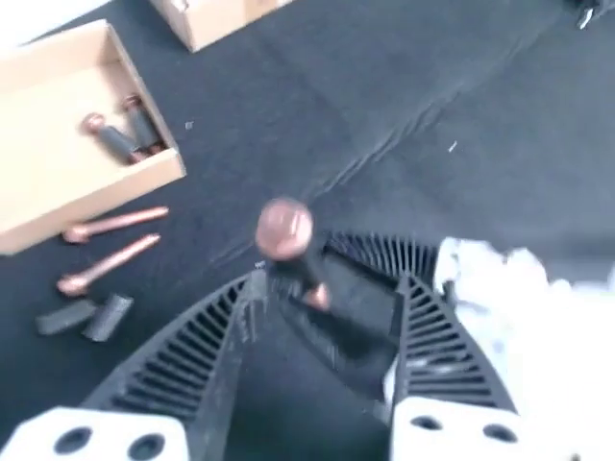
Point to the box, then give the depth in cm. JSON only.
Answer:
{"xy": [58, 182], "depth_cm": 37.1}

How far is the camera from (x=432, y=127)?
403 mm

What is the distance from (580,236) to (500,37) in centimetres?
21.8

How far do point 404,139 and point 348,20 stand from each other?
0.487ft

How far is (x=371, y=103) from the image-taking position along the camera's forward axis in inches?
16.16

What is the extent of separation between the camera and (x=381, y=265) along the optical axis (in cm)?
16.8

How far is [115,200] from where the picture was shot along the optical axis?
1.165 feet

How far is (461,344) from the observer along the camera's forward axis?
0.10m

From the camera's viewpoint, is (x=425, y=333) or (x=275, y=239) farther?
(x=275, y=239)

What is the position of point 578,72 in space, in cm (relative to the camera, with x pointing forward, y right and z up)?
(43.2, 26.9, 15.6)

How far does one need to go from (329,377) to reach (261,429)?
60 millimetres

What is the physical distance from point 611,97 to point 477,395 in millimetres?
456

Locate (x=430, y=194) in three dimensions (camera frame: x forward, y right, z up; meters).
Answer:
(0.378, 0.108, 0.030)

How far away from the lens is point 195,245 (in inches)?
14.06

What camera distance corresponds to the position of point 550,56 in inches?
17.24

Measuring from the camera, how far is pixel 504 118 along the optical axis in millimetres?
408

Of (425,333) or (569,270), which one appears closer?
(425,333)

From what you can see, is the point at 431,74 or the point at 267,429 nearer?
the point at 267,429
